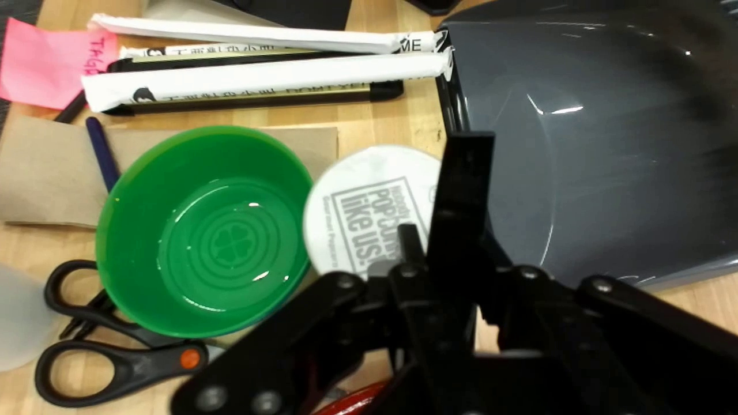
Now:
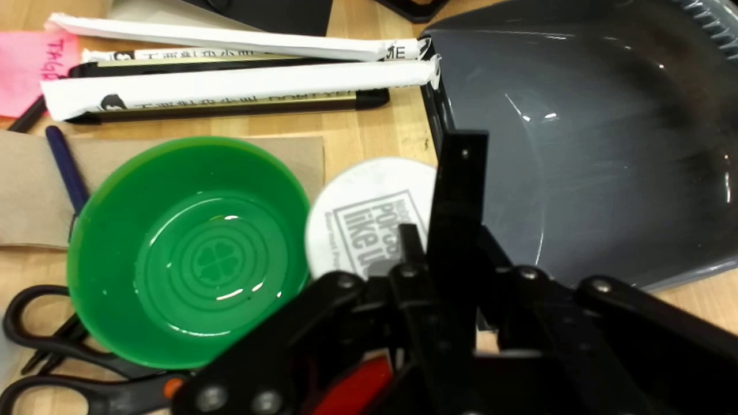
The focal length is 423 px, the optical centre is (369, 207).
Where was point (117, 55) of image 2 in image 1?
[150, 51]
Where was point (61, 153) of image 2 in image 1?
[98, 142]
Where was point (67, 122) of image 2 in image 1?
[104, 113]
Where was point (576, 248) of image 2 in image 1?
[587, 241]
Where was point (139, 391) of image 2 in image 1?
[159, 358]
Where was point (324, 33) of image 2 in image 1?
[343, 27]
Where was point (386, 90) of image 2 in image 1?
[400, 82]
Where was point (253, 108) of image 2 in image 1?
[272, 100]
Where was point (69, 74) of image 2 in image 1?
[108, 69]
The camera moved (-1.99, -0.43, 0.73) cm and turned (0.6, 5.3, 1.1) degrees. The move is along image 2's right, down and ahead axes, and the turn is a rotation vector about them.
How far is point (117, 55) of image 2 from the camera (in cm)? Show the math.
In image 1: (150, 51)
Lens distortion: small
Without the rotation = (150, 51) rotated by (-0.6, -5.3, -1.1) degrees = (96, 52)
Shift in x = 96 - 117 = -21 px
Pixels from centre = 96 - 369 = -273 px
Depth = (focal length * move right - pixels from centre * move ahead) / shift = (423 * (-1.99) - (-273) * 0.73) / (-21) = (-841.77 - (-199.29)) / (-21) = -642.48 / (-21) = 30.6 cm
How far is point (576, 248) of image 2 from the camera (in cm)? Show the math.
In image 1: (587, 241)
Lens distortion: small
Without the rotation = (587, 241) rotated by (-0.6, -5.3, -1.1) degrees = (540, 240)
Shift in x = 540 - 576 = -36 px
Pixels from centre = 540 - 369 = 171 px
Depth = (focal length * move right - pixels from centre * move ahead) / shift = (423 * (-1.99) - 171 * 0.73) / (-36) = (-841.77 - 124.83) / (-36) = -966.6 / (-36) = 26.9 cm
